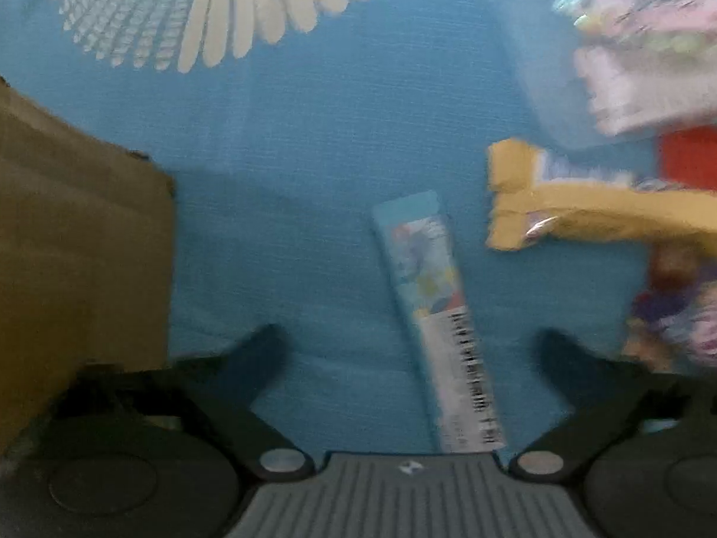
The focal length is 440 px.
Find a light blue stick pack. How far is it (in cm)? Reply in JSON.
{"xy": [436, 305], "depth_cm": 15.0}
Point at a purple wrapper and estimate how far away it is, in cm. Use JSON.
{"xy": [698, 328], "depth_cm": 14.3}
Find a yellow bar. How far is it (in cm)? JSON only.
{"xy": [634, 222], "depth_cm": 14.3}
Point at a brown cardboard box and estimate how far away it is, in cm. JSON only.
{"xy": [55, 245], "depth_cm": 8.6}
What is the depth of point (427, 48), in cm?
16.5
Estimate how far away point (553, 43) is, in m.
0.16
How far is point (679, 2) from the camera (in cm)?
16.3
